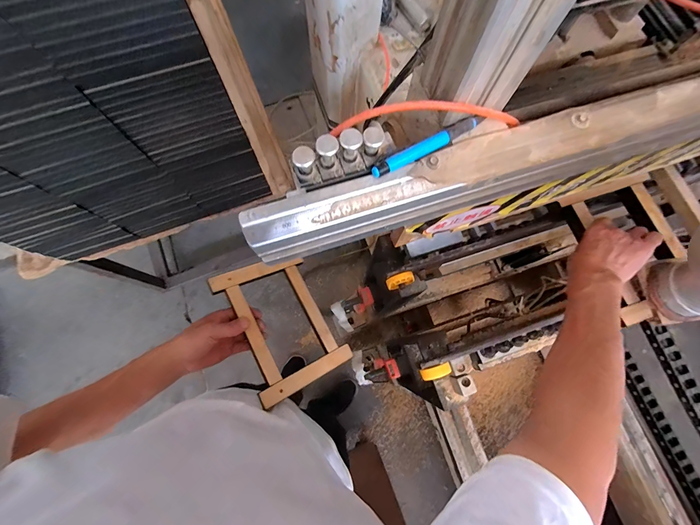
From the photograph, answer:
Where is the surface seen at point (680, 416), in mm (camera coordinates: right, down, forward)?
(1392, 647, 1313)

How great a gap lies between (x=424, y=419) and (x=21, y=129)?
5.009 feet

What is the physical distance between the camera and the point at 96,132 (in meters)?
0.499

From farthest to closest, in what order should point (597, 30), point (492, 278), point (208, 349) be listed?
1. point (492, 278)
2. point (597, 30)
3. point (208, 349)

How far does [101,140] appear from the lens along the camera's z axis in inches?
20.35

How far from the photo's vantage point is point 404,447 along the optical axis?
1.360 m

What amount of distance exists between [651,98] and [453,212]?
0.217m

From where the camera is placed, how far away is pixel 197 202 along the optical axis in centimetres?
78.5

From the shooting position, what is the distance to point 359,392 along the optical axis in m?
1.382

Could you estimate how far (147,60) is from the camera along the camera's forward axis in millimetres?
423

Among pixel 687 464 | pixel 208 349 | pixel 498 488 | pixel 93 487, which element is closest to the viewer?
pixel 93 487

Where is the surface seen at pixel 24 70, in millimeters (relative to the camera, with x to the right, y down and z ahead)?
(-403, -238, 387)

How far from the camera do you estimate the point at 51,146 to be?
494 mm

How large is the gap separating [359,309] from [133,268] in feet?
3.183

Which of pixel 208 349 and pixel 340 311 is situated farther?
pixel 340 311

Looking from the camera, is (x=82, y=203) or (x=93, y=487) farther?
(x=82, y=203)

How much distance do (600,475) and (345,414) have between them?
1.214 metres

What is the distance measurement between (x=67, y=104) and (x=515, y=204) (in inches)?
25.08

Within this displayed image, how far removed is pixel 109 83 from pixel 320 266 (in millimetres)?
1161

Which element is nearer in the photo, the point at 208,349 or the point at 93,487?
the point at 93,487

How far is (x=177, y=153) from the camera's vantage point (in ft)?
1.996

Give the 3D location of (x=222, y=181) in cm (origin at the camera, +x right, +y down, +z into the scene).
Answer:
(-29.9, -19.1, 73.1)

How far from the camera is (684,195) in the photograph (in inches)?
21.29
